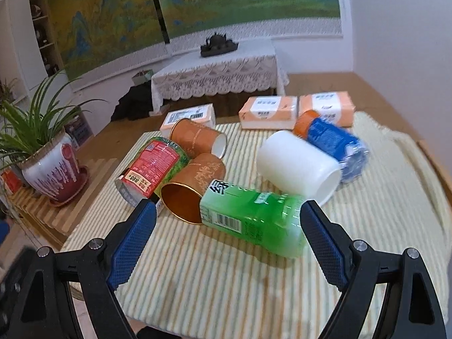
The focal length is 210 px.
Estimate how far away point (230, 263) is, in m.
0.208
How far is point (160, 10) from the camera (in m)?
1.419
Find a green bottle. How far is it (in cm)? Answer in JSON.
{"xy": [264, 219], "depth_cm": 18.3}
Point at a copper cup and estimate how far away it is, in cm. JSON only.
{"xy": [182, 194], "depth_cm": 27.5}
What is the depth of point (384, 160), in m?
0.275
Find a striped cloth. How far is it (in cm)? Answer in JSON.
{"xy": [199, 282], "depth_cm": 19.3}
